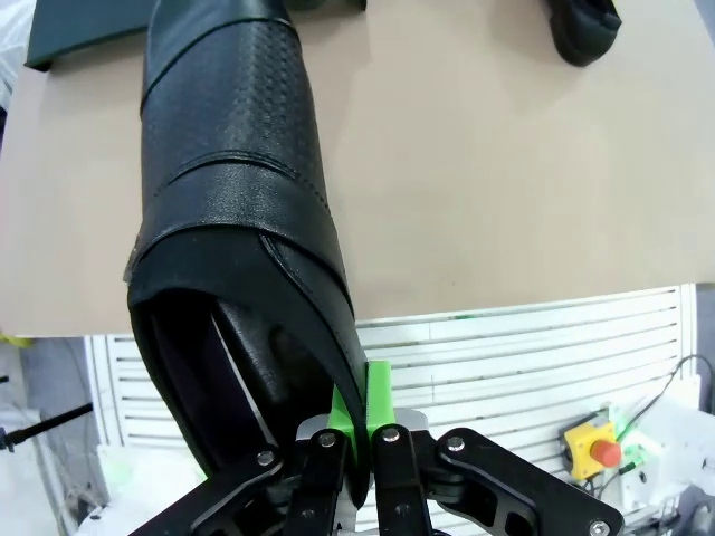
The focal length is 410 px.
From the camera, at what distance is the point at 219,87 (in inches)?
4.92

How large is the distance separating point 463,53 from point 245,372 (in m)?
0.444

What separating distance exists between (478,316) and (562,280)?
15.6 cm

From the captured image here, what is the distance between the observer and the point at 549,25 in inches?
17.07

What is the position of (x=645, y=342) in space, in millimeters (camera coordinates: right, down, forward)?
(480, 113, 564)

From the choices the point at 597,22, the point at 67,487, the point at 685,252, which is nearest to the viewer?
the point at 597,22

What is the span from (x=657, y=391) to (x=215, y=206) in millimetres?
756

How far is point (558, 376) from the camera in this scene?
1.823ft

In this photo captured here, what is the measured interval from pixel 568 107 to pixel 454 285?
0.893ft

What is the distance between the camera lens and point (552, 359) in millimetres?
556

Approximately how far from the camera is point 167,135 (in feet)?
0.420

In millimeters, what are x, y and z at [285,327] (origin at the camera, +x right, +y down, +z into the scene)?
(-20, 14, 104)

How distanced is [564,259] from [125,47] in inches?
23.94

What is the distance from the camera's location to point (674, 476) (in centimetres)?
42.7

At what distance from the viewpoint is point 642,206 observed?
43.1cm

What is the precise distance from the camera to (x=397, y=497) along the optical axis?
0.268ft

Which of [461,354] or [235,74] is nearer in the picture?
[235,74]

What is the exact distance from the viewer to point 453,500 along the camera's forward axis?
0.321 feet

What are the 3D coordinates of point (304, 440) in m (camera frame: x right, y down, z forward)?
(-0.017, 0.048, 0.110)

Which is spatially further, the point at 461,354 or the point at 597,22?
the point at 461,354

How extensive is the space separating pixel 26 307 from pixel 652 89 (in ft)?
2.997

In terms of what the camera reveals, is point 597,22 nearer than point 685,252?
Yes

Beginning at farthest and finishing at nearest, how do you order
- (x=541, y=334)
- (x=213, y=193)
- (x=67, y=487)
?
(x=67, y=487) → (x=541, y=334) → (x=213, y=193)
